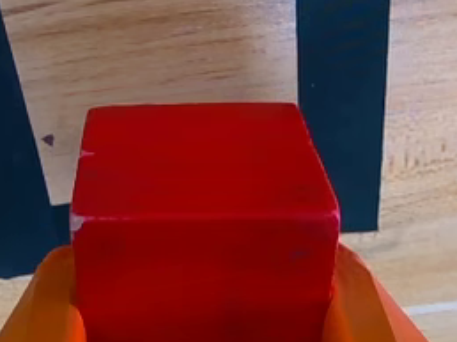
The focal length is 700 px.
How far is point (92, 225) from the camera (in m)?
0.104
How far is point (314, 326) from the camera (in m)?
0.116
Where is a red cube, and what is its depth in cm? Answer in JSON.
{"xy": [202, 204], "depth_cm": 10.6}
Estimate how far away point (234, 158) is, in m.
0.116
